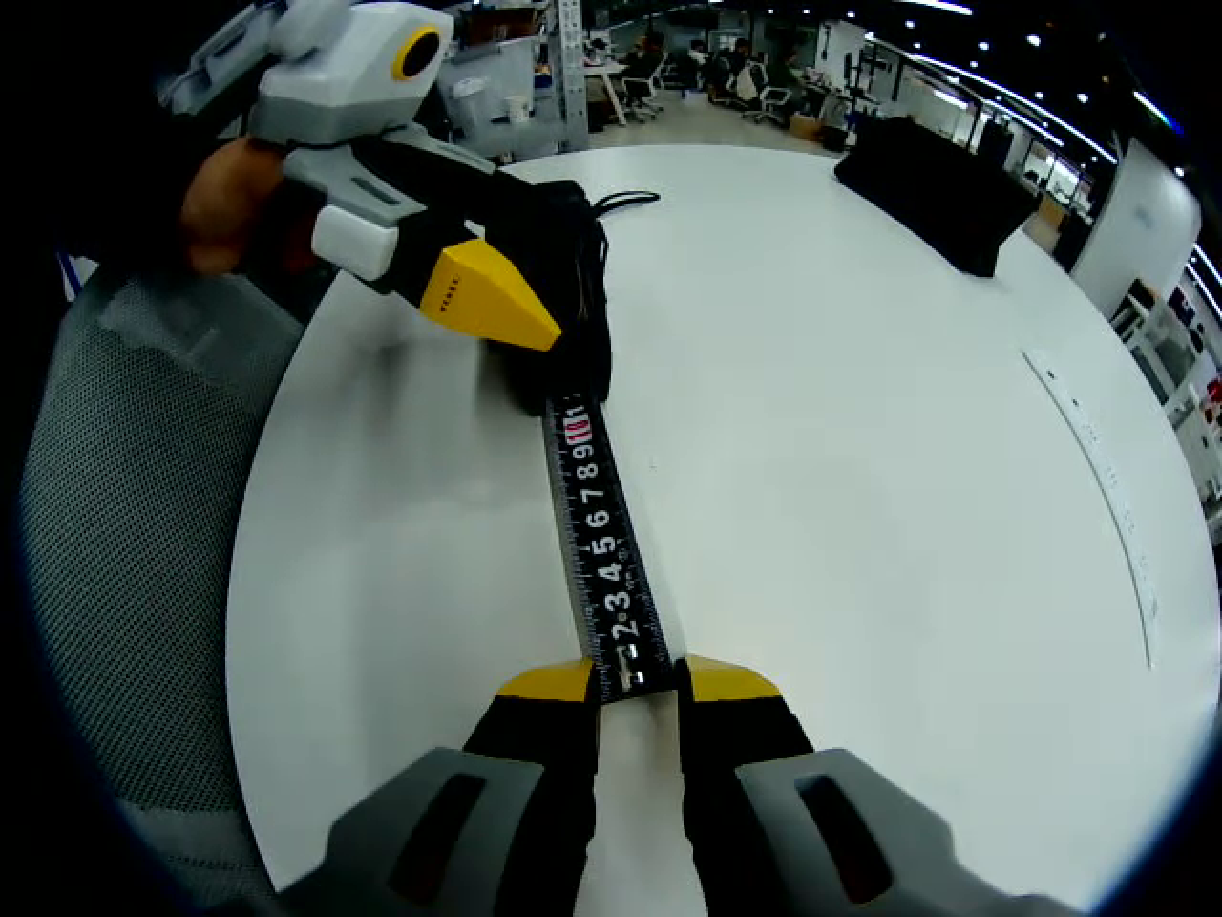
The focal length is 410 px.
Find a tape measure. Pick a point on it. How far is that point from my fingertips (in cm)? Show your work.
Where the fingertips would meet: at (639, 655), depth ≈ 12.5 cm
Tape measure: at (608, 583), depth ≈ 12.5 cm
Forward = object depth − fingertip depth = 12.5 − 12.5 = 0.0 cm
Right of the fingertips ≈ -1.0 cm
Down from the fingertips ≈ -2.6 cm
Total distance = √(forward² + right² + down²) = √(0.0² + (-1.0)² + (-2.6)²) = 2.8 cm
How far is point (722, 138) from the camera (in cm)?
253.6
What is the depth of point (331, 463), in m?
0.172
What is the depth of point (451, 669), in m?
0.123
